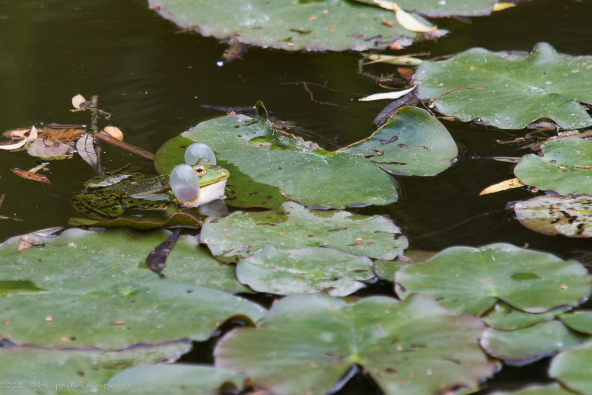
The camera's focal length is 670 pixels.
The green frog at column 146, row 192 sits 33.4 centimeters from the camera.
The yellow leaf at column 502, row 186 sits 32.8 centimeters from the camera.
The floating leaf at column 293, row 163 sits 33.8 centimeters from the camera.
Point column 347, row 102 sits 41.0 centimeters from the camera.
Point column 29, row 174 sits 35.2 centimeters from the camera.
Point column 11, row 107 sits 40.8 centimeters from the camera.
